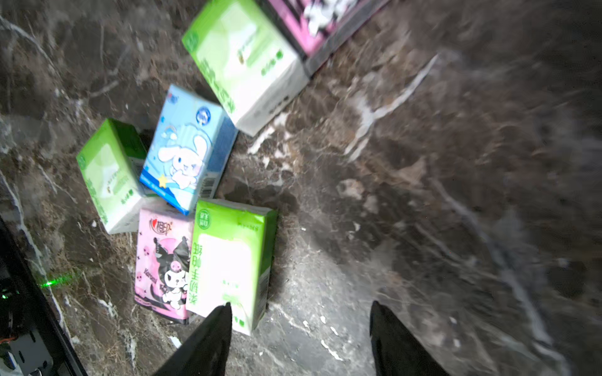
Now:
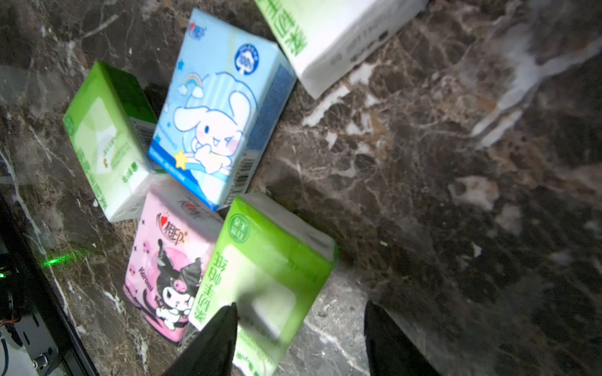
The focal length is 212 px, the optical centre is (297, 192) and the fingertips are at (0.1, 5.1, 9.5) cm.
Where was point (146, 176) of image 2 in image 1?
[139, 199]
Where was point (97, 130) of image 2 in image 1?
[104, 166]
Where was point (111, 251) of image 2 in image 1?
[106, 263]
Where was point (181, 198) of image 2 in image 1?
[164, 208]
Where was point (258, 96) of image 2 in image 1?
[212, 137]
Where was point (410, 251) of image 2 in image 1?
[319, 232]
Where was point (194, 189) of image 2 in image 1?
[172, 200]
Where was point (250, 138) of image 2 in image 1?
[208, 164]
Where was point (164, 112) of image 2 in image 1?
[151, 149]
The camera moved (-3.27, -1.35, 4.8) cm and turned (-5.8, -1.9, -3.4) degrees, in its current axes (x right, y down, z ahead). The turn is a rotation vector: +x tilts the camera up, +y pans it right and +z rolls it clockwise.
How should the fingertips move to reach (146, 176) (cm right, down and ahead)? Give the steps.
Match in image 1: (139, 199)
Lens distortion: small, but non-square pixels can throw off triangulation
Estimated depth ~ 11.2 cm
Right of the camera = (x - centre x) * depth / focal length = (146 - 297) * 11.2 / 212 = -8.0 cm
Down from the camera = (y - centre y) * depth / focal length = (176 - 192) * 11.2 / 212 = -0.8 cm
Offset = (right, down, depth) - fingertips = (-8.0, -0.8, 11.2) - (0.1, 5.1, 9.5) = (-8.1, -5.9, 1.7) cm
Between the fingers? no
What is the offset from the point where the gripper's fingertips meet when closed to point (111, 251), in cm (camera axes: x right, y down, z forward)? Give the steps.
Match in image 1: (106, 263)
Lens distortion: small, but non-square pixels can throw off triangulation
Estimated depth ~ 17.9 cm
Right of the camera ~ -15.8 cm
Down from the camera ~ 4.6 cm
Offset = (right, down, depth) - fingertips = (-15.8, 4.6, 17.9) - (0.1, 5.1, 9.5) = (-15.9, -0.5, 8.4) cm
Between the fingers? no
